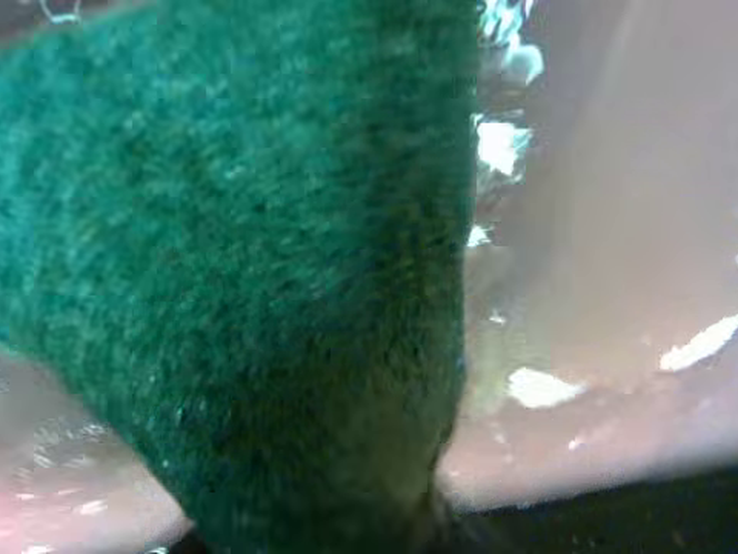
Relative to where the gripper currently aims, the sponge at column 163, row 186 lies 1 inch left and 2 inches up.
